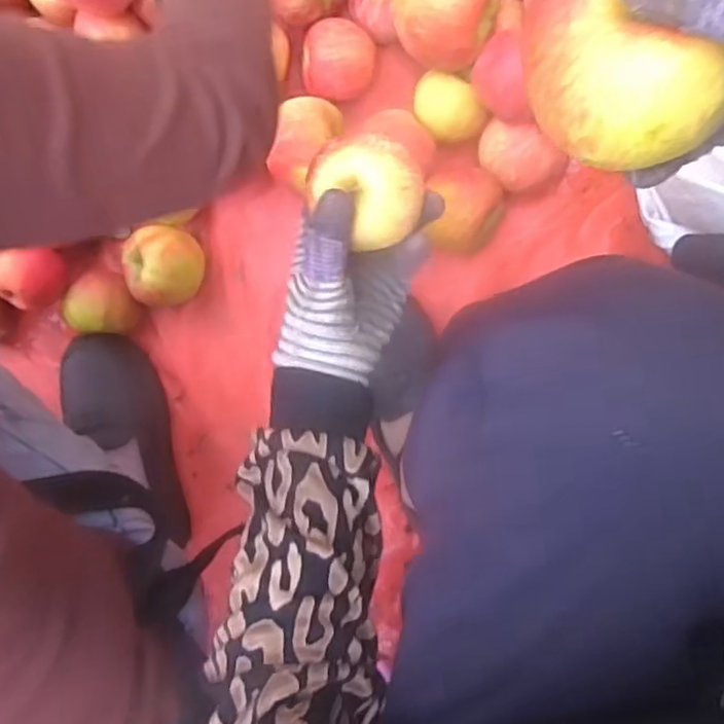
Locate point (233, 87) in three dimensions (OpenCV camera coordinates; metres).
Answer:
(-0.063, -0.136, 0.343)

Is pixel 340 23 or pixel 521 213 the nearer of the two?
pixel 340 23

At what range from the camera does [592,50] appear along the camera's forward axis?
21.0 cm

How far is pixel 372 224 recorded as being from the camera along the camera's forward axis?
396 mm

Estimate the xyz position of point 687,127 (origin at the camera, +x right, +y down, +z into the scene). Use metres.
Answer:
(0.102, -0.074, 0.217)

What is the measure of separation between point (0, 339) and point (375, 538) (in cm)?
48.7

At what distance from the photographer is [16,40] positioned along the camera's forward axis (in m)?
0.269

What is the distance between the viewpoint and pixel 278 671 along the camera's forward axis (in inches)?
13.88

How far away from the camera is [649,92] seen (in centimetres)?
20.9

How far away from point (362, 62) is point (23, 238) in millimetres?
384

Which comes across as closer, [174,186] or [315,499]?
[174,186]

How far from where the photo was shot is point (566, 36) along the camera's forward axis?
0.705 feet

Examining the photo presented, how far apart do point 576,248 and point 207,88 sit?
0.411 m

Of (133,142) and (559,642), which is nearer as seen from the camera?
(559,642)

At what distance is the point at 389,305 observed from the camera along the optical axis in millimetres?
451

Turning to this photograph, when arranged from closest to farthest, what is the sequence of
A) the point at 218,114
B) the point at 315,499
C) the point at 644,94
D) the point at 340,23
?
the point at 644,94
the point at 218,114
the point at 315,499
the point at 340,23

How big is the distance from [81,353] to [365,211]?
40.8cm

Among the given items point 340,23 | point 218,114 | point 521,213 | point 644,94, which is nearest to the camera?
point 644,94

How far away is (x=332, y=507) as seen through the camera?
0.405 metres

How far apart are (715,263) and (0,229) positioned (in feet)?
1.509

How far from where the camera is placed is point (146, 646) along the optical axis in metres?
0.407

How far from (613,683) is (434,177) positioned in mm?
435

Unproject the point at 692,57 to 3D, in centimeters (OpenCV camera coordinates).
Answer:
(9.7, -8.9, 20.3)
